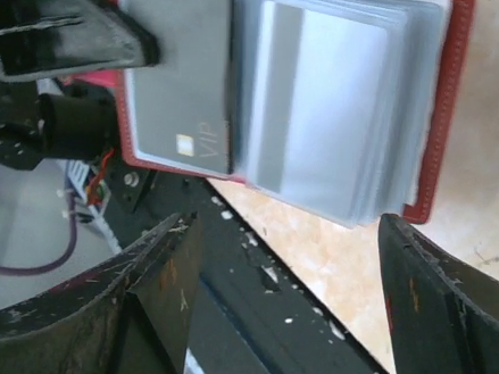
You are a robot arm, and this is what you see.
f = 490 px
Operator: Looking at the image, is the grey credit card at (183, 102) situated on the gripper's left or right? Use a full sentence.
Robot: To reach the grey credit card at (183, 102), the hand has to go left.
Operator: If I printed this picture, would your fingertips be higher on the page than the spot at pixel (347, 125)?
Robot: No.
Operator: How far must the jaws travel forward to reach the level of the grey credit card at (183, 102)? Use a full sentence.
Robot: In the pointing direction, the distance still to close between the jaws and the grey credit card at (183, 102) is 0.087 m.
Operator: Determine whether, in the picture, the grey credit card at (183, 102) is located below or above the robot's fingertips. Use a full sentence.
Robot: In the picture, the grey credit card at (183, 102) is above the robot's fingertips.
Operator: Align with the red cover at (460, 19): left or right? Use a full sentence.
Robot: With the gripper as reference, the red cover at (460, 19) sits to the right.
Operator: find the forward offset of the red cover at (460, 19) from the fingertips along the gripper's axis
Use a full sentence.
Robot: The forward offset of the red cover at (460, 19) from the gripper's fingertips along the gripper's axis is 0.076 m.
